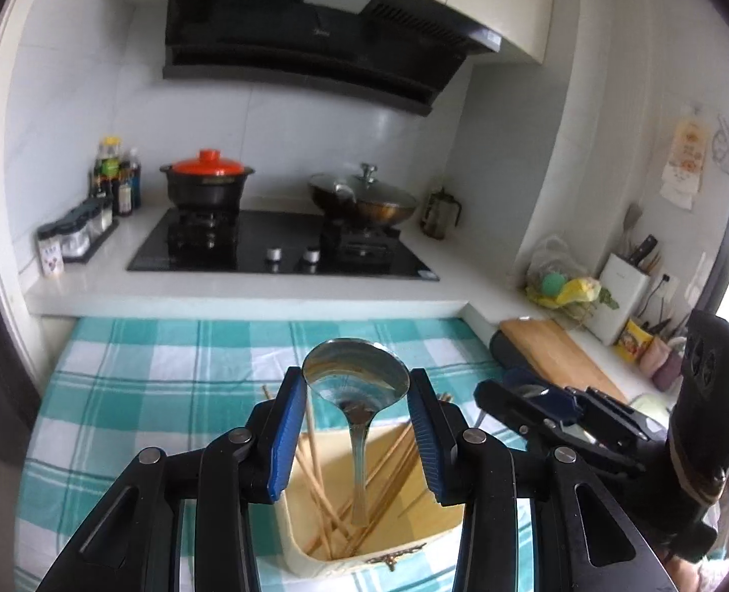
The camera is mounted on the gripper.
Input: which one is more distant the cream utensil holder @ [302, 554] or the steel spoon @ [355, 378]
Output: I'd go with the cream utensil holder.
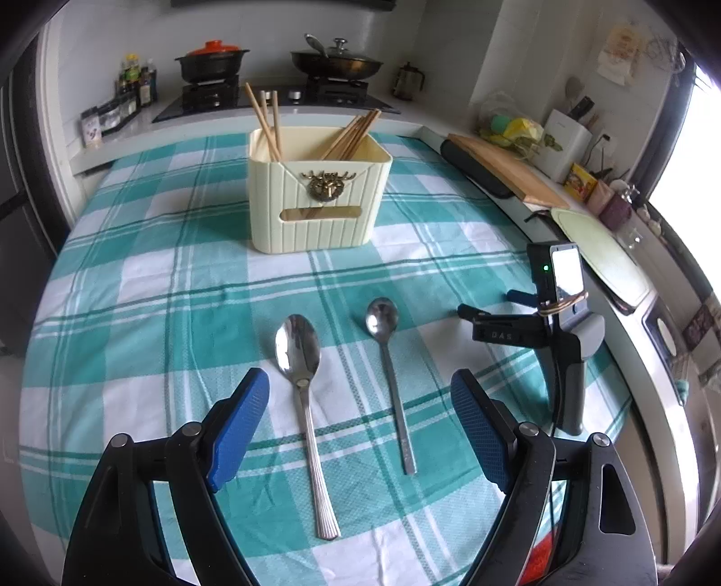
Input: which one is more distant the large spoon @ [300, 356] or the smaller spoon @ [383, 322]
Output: I'd go with the smaller spoon.
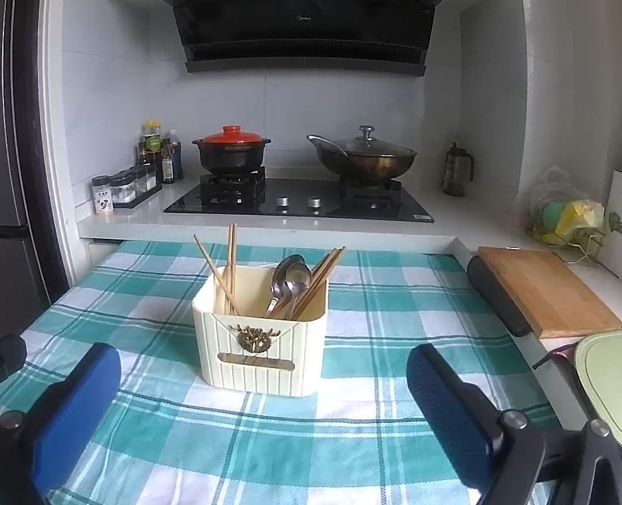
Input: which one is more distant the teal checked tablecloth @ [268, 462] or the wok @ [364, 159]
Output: I'd go with the wok.
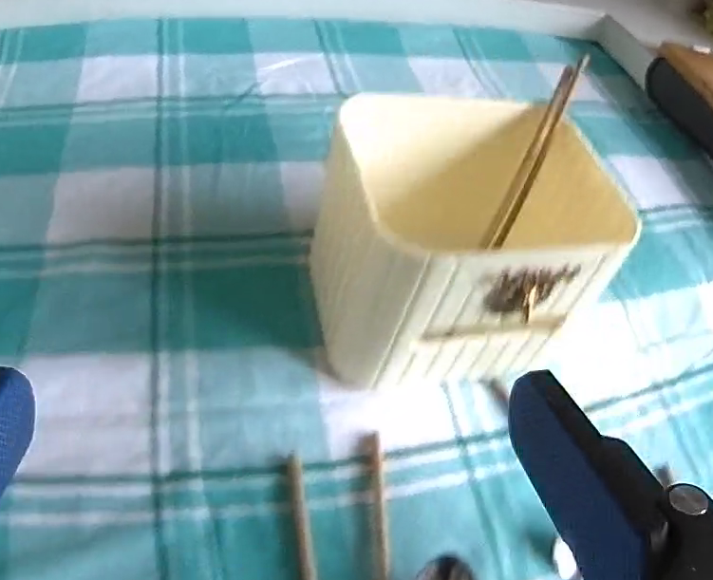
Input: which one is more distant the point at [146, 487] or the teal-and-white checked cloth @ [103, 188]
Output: I'd go with the teal-and-white checked cloth @ [103, 188].
